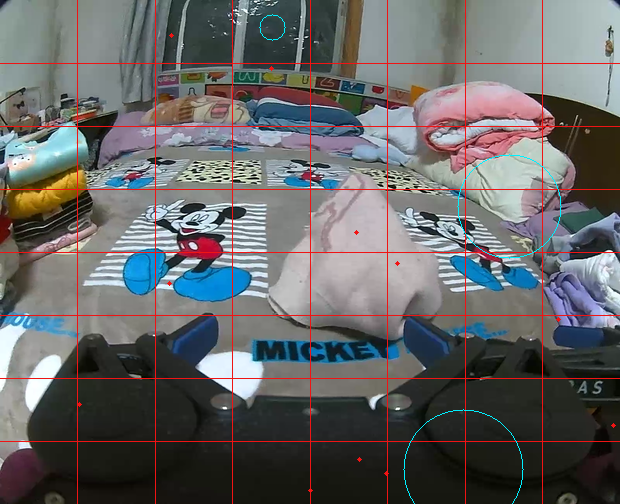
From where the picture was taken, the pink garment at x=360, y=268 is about 12.5 inches away.
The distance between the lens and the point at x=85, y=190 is 17.2 inches.
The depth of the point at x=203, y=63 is 57.5 inches.
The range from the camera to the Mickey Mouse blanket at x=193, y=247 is 18.4 inches.
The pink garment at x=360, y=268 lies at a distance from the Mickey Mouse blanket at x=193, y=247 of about 11.7 inches.
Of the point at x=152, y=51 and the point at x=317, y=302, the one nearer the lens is the point at x=317, y=302.
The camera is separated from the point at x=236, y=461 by 1.6 inches.
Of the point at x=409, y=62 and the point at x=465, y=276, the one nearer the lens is the point at x=465, y=276.
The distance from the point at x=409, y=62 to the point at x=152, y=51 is 67.1 inches.
